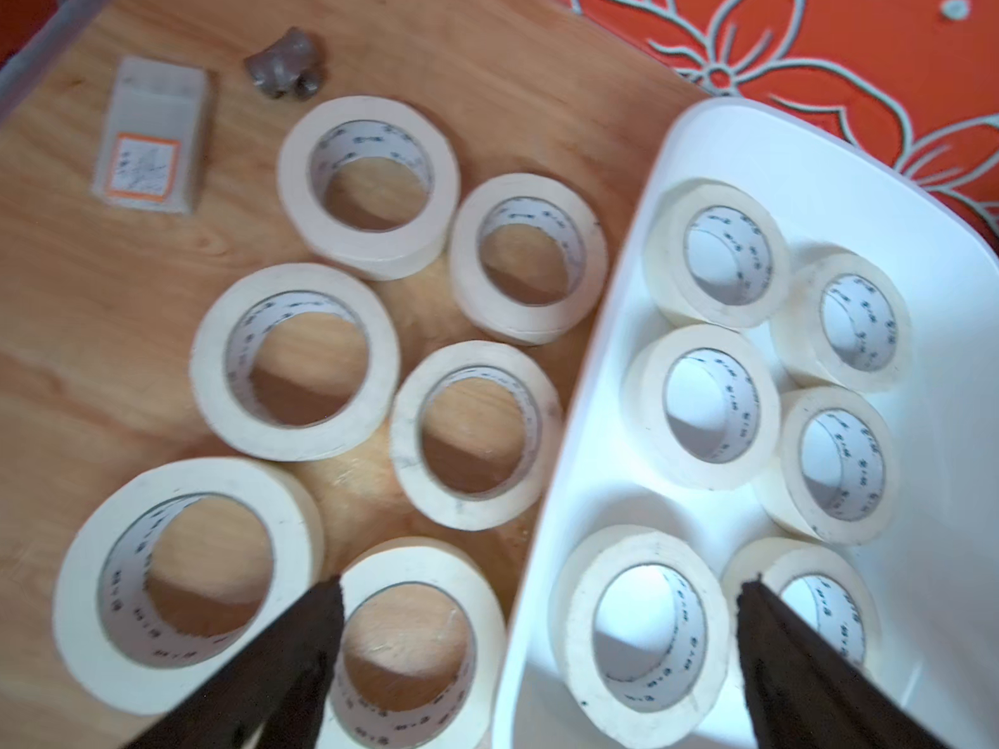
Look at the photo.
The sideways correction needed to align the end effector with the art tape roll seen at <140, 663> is twenty centimetres left.
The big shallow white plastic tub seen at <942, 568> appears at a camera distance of thirty-two centimetres.
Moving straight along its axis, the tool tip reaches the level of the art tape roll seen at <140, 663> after seven centimetres.
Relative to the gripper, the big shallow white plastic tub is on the right.
